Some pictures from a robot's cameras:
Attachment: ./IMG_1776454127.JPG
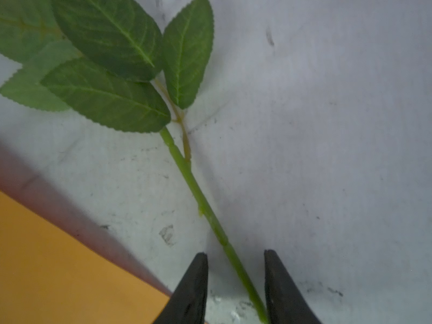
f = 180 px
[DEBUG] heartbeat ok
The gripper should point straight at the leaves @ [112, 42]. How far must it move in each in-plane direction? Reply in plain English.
That's 6.1 centimetres to the left and 9.4 centimetres up.
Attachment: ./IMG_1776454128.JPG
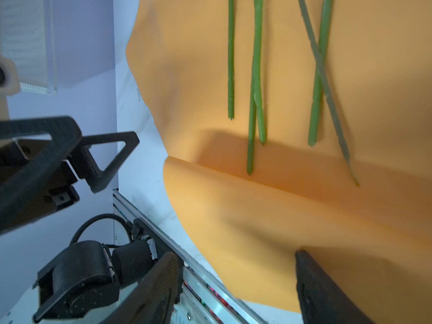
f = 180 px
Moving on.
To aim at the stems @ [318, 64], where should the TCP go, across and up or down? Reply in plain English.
Move 6.1 centimetres to the right and 8.4 centimetres up.
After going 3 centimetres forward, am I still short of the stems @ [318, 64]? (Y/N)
Y
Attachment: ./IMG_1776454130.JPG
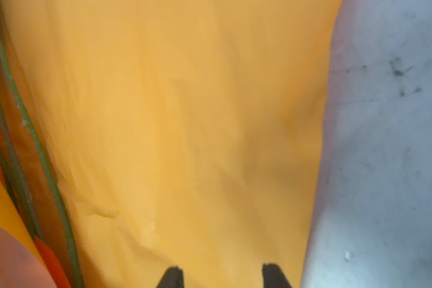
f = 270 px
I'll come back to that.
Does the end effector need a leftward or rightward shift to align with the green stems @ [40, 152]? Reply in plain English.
Left, that's it.
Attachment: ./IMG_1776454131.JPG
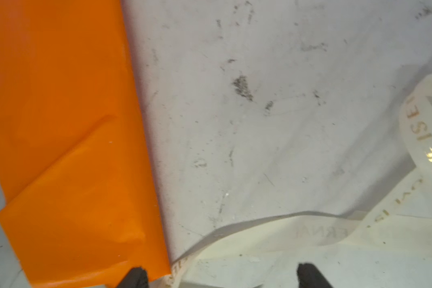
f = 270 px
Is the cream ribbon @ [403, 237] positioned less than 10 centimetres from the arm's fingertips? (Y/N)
N
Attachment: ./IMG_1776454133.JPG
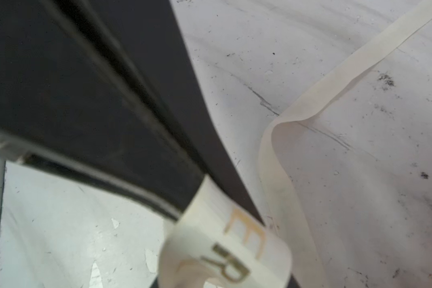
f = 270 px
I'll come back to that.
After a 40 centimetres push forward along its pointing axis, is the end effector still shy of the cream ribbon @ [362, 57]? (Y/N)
N
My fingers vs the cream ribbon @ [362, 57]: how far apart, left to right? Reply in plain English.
About 16.3 centimetres to the right, I think.
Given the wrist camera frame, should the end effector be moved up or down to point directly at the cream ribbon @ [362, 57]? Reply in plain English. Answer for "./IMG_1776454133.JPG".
Move up in the image.
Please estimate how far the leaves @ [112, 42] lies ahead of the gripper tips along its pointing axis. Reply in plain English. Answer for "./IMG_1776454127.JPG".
4.8 centimetres in the pointing direction.
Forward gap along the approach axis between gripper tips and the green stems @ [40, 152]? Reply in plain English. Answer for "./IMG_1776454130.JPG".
About 14.9 centimetres along the axis.
